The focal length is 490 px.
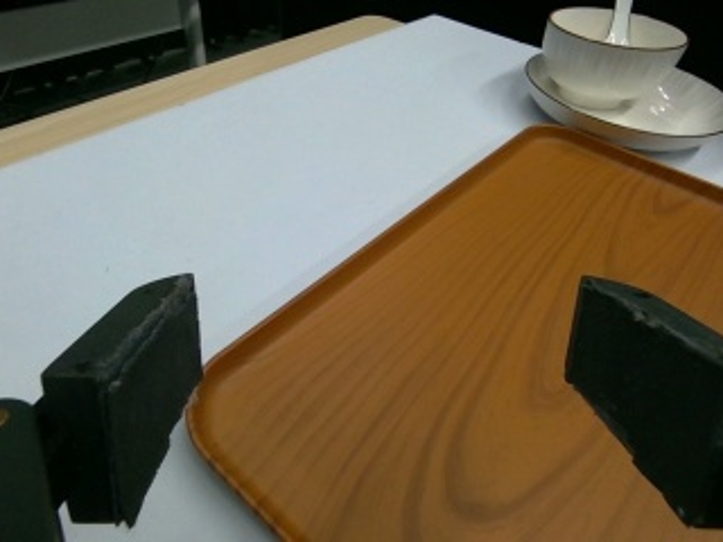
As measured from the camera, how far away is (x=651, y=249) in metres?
0.32

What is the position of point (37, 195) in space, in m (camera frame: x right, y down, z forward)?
(-0.211, -0.049, 0.309)

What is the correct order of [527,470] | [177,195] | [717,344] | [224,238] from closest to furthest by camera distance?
[717,344], [527,470], [224,238], [177,195]

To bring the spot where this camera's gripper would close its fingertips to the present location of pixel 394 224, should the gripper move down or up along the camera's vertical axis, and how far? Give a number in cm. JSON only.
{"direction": "up", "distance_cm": 3.6}

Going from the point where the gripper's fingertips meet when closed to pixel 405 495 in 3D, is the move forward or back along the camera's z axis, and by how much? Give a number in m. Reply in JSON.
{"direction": "forward", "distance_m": 0.080}

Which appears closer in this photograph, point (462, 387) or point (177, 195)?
point (462, 387)

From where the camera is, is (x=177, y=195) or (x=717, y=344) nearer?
(x=717, y=344)

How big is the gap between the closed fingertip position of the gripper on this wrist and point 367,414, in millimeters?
118

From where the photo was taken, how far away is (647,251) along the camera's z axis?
321mm

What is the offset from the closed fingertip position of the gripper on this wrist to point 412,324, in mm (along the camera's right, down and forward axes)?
(21, 20, 144)

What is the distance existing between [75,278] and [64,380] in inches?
9.20

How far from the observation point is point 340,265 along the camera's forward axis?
0.27 metres

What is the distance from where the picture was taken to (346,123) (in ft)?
1.36

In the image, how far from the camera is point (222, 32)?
2239 millimetres

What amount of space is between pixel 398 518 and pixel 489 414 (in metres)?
0.06

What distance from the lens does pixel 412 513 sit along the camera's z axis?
0.621ft

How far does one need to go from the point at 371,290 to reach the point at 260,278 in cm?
6.3

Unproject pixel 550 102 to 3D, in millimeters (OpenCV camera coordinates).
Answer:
(162, -145, 427)

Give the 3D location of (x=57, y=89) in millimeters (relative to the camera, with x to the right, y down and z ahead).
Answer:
(-1152, -690, 1802)

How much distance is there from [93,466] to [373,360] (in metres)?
0.18

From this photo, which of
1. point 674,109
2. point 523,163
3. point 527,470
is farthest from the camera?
point 674,109

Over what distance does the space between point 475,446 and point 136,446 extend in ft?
0.57

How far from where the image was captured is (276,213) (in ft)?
1.04

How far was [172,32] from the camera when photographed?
2.01 meters

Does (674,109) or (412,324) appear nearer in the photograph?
(412,324)

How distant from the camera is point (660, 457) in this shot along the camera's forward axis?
0.245ft

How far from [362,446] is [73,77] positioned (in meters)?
2.13
